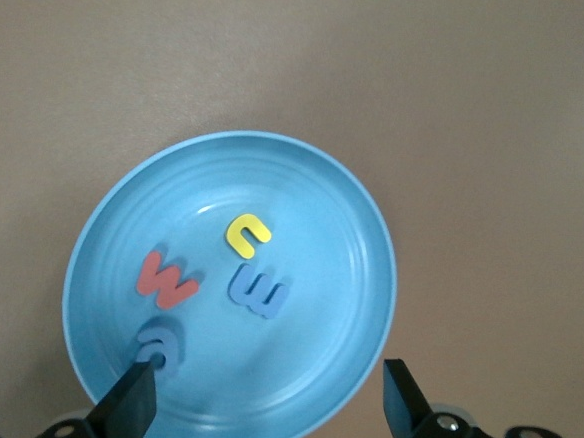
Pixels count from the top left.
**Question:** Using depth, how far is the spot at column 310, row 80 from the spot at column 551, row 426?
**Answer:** 38.5 cm

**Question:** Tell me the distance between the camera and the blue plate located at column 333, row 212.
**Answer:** 25.4 cm

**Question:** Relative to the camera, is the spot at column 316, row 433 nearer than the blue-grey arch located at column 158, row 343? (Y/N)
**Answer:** N

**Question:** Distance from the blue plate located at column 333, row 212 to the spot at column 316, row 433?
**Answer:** 16.3 cm

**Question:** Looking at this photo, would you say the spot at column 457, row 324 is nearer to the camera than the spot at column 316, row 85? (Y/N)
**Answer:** N

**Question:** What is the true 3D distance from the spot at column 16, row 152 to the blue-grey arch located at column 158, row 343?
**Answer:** 13.0 cm

